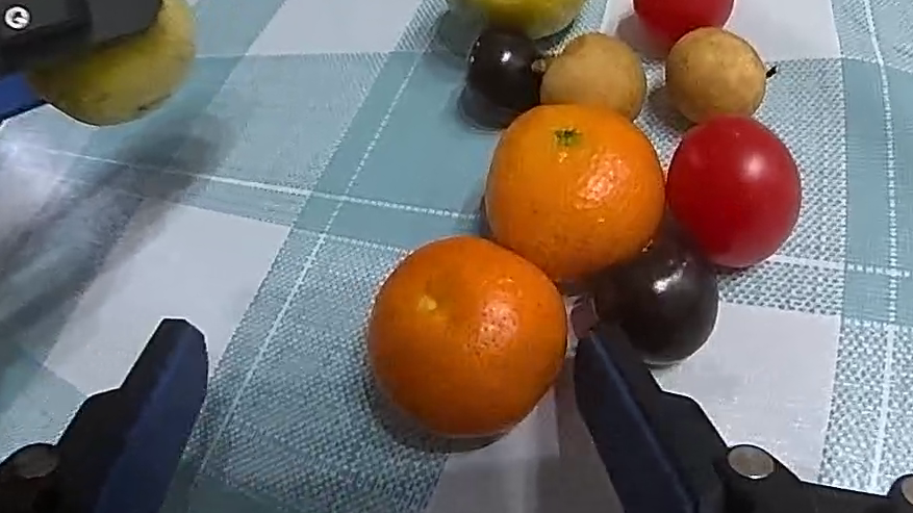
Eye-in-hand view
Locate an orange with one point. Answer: (467, 337)
